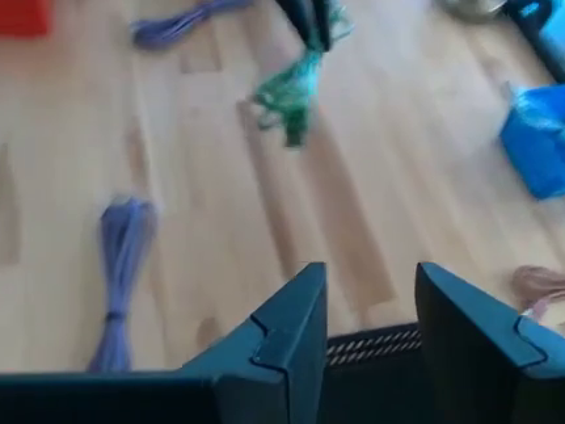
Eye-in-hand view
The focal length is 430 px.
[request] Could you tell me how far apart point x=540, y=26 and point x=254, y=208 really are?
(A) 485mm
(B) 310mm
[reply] (A)
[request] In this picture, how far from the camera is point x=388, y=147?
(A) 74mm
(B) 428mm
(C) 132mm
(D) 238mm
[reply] (B)
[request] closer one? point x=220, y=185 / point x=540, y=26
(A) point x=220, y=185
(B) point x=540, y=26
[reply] (A)
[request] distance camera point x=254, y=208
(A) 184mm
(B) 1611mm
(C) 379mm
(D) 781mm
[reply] (C)
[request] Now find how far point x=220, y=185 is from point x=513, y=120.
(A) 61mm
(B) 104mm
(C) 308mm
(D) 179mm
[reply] (C)
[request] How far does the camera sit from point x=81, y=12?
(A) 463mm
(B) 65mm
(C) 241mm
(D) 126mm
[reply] (A)
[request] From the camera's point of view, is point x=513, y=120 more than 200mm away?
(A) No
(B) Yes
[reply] (B)
